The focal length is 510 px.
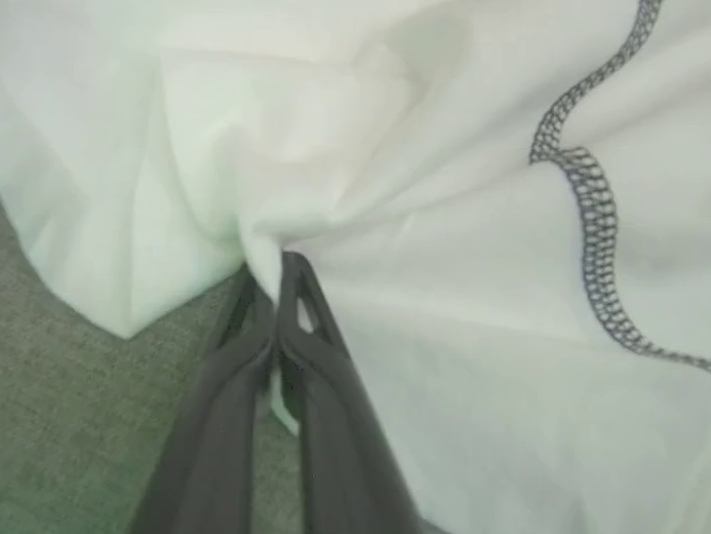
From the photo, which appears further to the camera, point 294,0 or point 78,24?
point 294,0

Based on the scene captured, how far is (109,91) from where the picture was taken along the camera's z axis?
108 millimetres

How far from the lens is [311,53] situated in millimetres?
130

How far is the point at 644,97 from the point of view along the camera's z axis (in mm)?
162

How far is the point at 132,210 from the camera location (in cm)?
10.3

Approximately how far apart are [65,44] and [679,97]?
180 millimetres

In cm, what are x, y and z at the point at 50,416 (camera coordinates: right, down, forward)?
(-5.8, 2.9, 8.8)

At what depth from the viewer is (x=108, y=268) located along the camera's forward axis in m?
0.099

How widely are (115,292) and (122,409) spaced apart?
24mm

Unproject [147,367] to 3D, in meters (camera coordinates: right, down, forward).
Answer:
(-0.041, 0.020, 0.096)

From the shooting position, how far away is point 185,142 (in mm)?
105

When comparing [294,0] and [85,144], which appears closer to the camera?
[85,144]

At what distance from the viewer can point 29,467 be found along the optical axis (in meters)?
0.085

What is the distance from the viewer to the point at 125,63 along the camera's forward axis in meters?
0.109

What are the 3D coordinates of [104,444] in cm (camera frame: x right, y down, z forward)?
(-4.8, 3.4, 9.0)

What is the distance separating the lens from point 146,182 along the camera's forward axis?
0.346ft

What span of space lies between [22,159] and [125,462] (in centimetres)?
6.9
